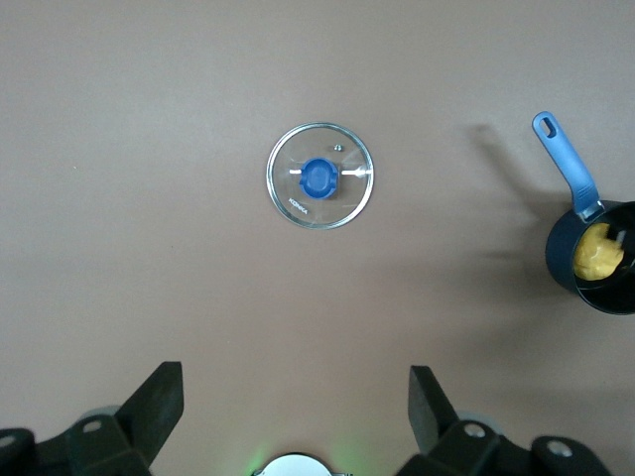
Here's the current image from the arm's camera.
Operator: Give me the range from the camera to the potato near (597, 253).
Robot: 568 millimeters.
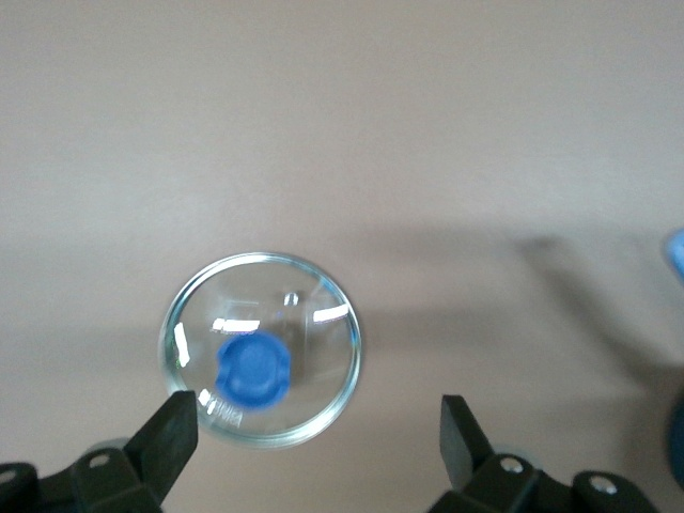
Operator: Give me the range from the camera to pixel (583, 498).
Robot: 93 millimeters.
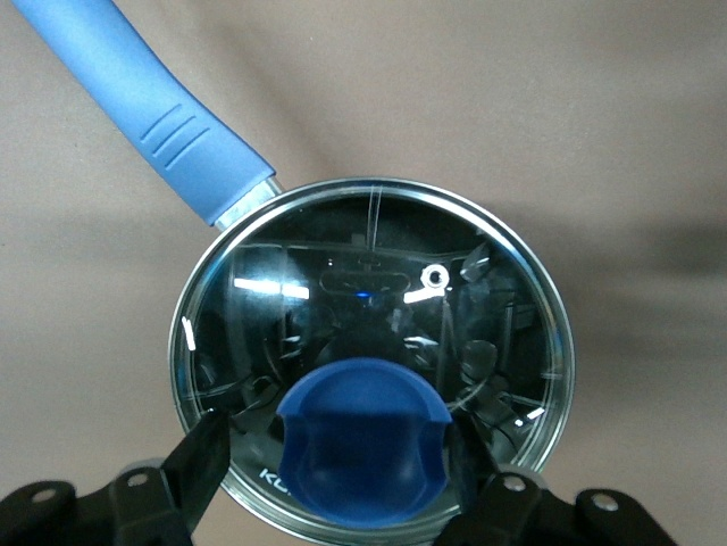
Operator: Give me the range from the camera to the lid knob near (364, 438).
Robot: 140 millimeters.
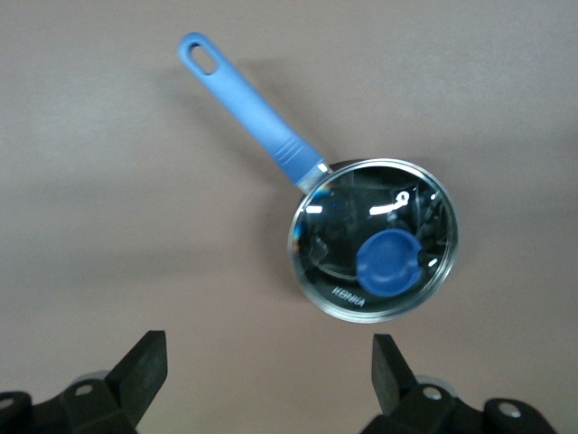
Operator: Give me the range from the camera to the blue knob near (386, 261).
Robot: 303 millimeters.
